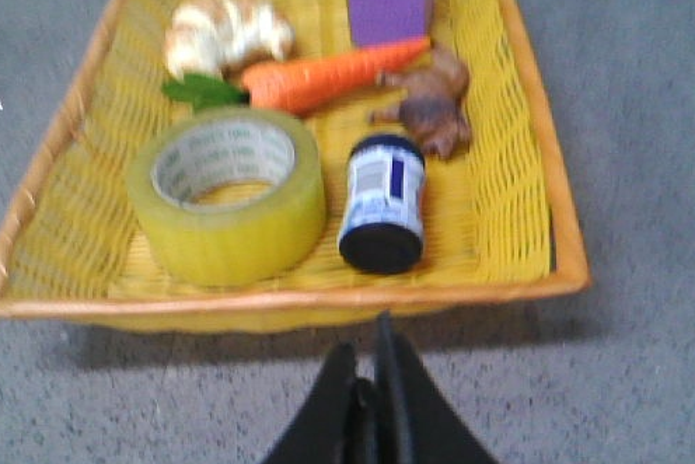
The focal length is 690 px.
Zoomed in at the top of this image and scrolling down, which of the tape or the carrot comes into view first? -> the carrot
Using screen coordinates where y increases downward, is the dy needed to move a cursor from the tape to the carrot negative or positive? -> negative
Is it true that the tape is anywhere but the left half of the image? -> no
